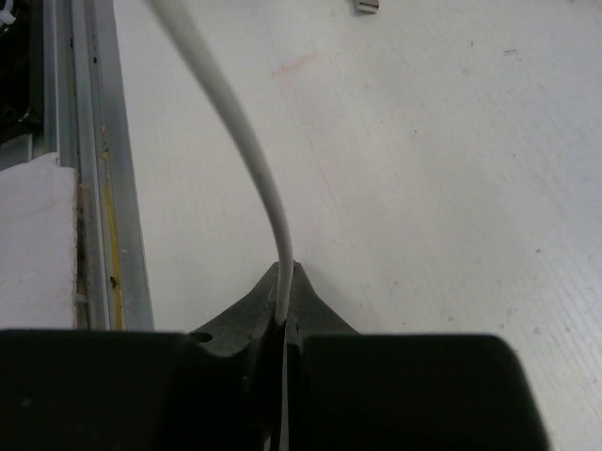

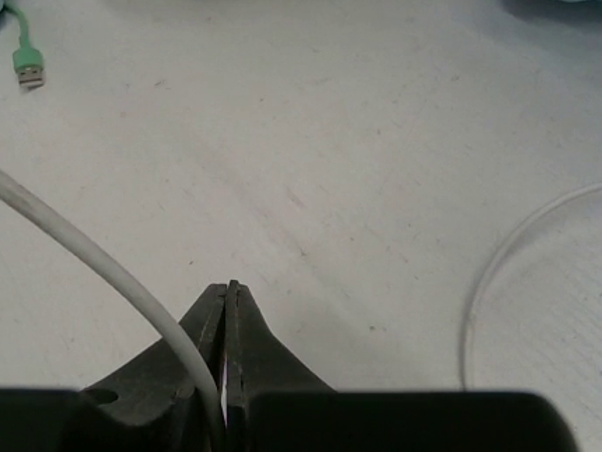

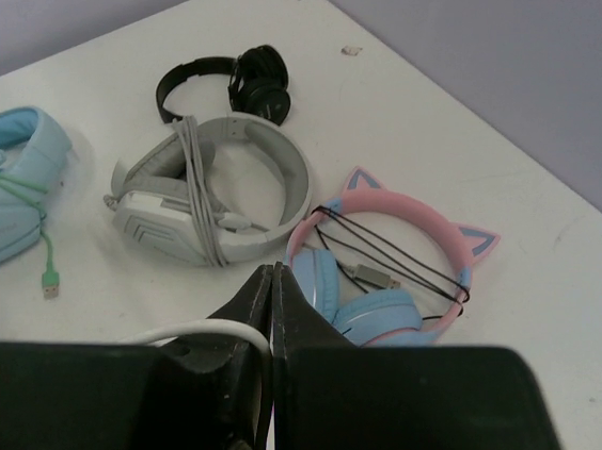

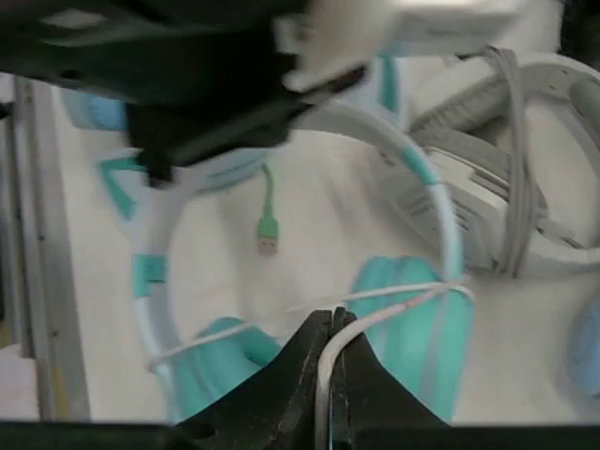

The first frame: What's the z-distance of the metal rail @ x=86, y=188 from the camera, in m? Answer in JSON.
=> {"answer_m": 0.208}
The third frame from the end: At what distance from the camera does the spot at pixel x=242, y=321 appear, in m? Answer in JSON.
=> {"answer_m": 0.113}
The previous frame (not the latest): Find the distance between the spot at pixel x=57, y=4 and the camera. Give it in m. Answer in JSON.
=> {"answer_m": 0.609}
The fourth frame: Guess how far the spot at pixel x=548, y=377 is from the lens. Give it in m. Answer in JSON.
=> {"answer_m": 0.391}
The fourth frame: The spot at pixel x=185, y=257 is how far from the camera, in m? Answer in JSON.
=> {"answer_m": 0.468}
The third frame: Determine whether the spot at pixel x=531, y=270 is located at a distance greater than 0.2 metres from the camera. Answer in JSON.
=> {"answer": true}
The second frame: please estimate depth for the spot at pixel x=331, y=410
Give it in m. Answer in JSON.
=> {"answer_m": 0.033}
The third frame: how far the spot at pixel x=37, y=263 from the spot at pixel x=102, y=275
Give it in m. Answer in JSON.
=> {"answer_m": 0.078}
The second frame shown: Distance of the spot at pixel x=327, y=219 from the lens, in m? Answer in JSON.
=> {"answer_m": 0.213}
